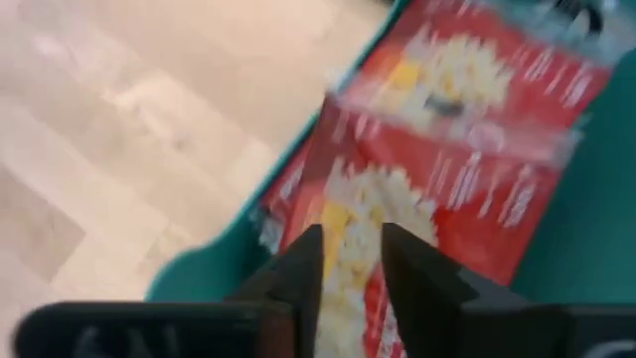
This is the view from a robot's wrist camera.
Measure the straight-line distance from the spot at pixel x=223, y=57 to the bags at x=448, y=170. Spell it out.

two hundred thirteen millimetres

Is the camera closer to the bags at x=448, y=170 than to the spot at pixel x=79, y=32?

yes

What's the range from the camera to the spot at pixel x=86, y=265? Spell it out.

two hundred forty-nine millimetres

Please estimate how far the spot at pixel x=429, y=208 lies from the spot at pixel x=79, y=32. Spell it out.

three hundred twenty millimetres

Say the depth of the spot at pixel x=605, y=211. Spell it out.

one hundred ninety-five millimetres

What's the depth of the spot at pixel x=112, y=70 in this frame? Spell it out.

two hundred sixty-eight millimetres

From the camera, how far is the spot at pixel x=429, y=208? Spell it out.

one hundred thirty-two millimetres

